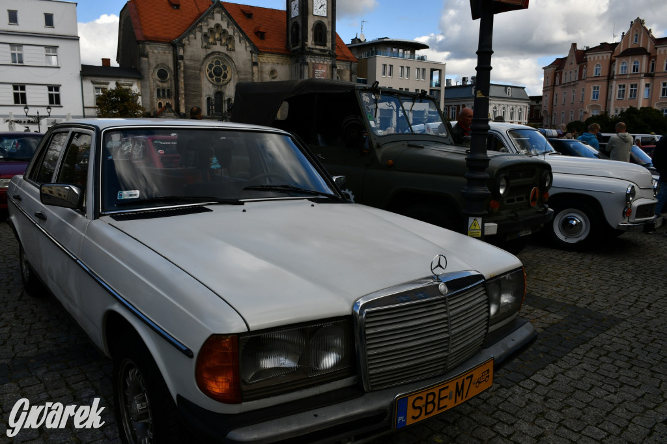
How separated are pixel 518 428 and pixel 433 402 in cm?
114

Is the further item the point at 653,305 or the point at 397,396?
the point at 653,305

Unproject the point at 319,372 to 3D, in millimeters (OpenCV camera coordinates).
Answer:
(-56, 602, 2049)

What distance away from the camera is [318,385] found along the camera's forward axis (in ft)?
6.76

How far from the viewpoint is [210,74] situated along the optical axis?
2325 inches

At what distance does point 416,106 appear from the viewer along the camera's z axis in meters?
7.02

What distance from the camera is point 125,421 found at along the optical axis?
2576 millimetres

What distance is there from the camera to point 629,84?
74.8 m

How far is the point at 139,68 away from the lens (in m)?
55.9

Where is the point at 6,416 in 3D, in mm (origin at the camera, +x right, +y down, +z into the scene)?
(-1939, 1152, 3025)

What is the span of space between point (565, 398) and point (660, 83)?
8416cm

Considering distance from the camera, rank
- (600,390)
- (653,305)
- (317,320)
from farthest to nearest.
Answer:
(653,305) → (600,390) → (317,320)

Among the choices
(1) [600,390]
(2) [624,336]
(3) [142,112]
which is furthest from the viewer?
(3) [142,112]

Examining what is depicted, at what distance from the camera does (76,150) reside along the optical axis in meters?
3.57

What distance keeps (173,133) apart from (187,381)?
1.92 metres

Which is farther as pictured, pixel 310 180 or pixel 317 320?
pixel 310 180

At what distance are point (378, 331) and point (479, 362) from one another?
0.71m

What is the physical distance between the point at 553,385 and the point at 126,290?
2.95 metres

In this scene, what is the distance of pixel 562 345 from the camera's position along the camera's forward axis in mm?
4348

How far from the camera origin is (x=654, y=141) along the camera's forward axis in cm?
2161

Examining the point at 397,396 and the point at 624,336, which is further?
the point at 624,336

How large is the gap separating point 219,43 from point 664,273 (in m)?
59.4

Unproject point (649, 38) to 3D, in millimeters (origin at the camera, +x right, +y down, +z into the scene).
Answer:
(44866, -26014, 72438)
